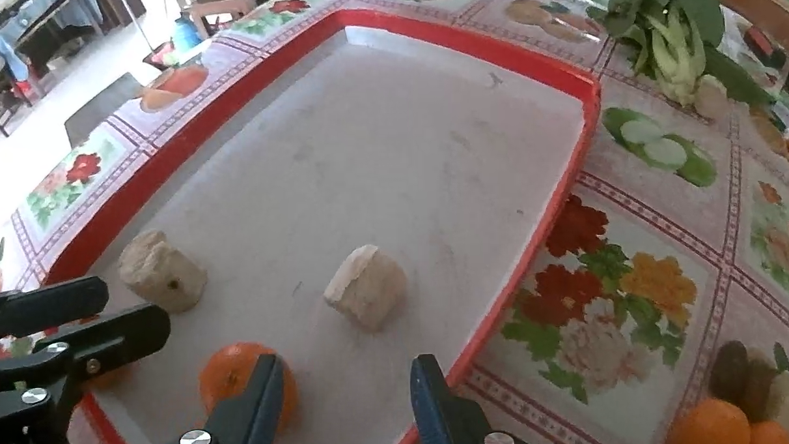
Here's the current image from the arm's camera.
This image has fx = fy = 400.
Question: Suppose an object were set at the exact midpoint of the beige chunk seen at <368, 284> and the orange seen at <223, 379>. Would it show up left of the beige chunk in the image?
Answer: yes

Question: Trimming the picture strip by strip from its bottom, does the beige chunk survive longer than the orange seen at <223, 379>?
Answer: yes

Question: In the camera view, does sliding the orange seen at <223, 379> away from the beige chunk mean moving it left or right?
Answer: left

